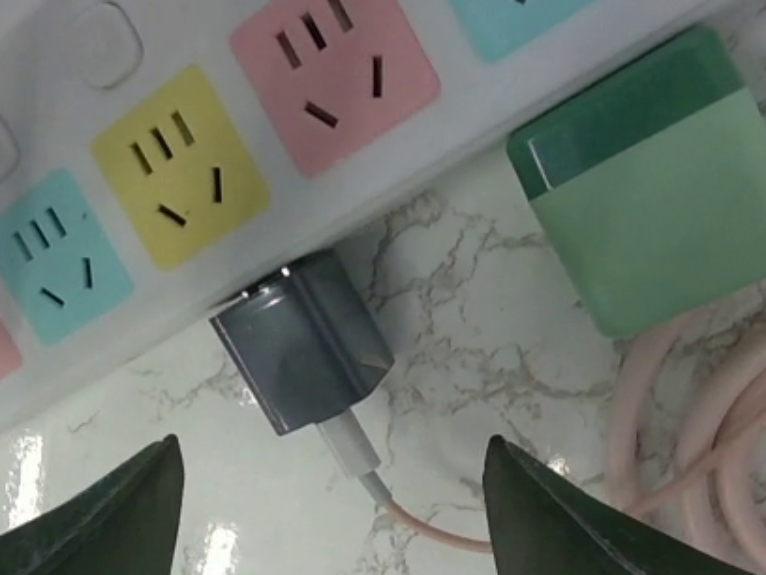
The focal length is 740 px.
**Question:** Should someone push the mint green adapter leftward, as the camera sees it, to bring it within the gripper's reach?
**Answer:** yes

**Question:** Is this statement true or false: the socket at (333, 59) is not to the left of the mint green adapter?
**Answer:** false

